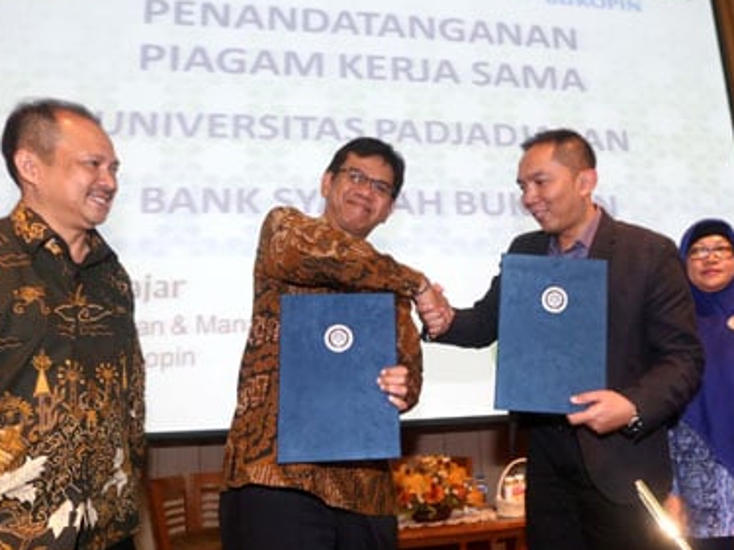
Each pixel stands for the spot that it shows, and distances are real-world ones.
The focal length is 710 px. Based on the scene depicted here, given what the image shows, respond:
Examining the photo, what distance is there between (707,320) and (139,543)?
116 inches

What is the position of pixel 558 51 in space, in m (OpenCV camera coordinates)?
(0.92, -1.06, 3.45)

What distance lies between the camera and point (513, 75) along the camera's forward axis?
338 centimetres

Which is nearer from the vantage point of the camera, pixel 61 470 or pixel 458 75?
pixel 61 470

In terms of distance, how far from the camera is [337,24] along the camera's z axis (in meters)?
3.31

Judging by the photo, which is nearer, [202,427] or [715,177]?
[202,427]

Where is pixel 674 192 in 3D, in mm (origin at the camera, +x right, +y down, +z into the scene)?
(1446, -384, 3369)

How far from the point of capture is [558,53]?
11.3 ft

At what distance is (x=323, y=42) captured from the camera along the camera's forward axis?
3269mm

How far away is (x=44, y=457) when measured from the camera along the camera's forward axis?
124cm

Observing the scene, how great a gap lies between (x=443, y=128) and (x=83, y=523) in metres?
2.43

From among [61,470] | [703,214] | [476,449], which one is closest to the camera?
[61,470]

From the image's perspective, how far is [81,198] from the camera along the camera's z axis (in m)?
1.47

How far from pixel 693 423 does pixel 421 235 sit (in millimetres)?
1321

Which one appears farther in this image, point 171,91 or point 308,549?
point 171,91

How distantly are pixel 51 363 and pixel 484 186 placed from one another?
230cm

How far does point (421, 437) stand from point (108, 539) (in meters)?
2.70

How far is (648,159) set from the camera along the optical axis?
3.38 metres

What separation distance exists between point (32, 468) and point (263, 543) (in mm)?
436

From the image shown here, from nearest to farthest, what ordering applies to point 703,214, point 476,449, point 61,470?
point 61,470 < point 703,214 < point 476,449

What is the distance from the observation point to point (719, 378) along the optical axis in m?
2.34

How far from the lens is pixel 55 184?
1.47m

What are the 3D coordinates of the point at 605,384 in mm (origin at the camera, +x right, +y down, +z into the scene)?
(502, 231, 1488)
